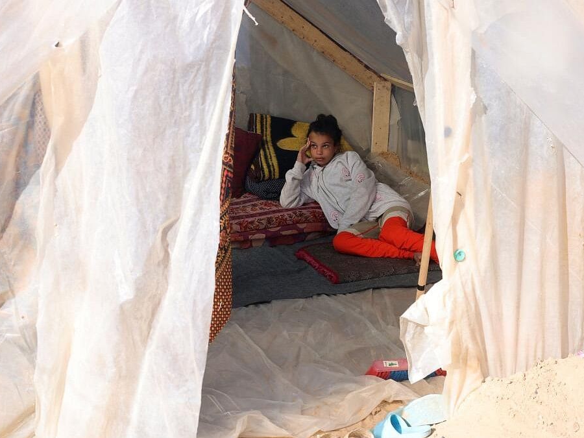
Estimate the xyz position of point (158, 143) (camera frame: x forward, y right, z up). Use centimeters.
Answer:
(190, -35, 20)

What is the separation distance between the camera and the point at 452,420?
2202 mm

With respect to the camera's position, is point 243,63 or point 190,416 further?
point 243,63

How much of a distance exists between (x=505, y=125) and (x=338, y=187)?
88.2 inches

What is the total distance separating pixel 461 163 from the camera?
2.08 m

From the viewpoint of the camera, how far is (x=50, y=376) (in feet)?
6.47

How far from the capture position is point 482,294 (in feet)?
7.04

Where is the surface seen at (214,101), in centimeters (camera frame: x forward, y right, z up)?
(192, -21, 31)

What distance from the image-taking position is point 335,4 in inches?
150

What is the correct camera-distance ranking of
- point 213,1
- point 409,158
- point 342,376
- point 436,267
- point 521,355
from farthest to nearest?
point 409,158 → point 436,267 → point 342,376 → point 521,355 → point 213,1

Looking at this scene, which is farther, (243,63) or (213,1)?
(243,63)

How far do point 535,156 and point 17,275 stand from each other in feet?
5.00

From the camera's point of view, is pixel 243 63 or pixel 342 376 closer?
pixel 342 376

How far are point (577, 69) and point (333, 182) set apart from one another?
7.73ft

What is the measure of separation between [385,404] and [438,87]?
3.63 ft

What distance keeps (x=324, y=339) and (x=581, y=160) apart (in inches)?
51.0

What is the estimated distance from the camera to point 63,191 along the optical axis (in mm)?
1939

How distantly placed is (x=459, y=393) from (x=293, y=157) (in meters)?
2.76

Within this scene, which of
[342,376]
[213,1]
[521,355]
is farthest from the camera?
[342,376]

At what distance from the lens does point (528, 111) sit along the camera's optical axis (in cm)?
210

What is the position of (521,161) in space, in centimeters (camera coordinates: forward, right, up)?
(213, 67, 17)

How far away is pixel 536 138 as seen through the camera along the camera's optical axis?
6.98ft

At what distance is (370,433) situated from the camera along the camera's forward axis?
2315 millimetres
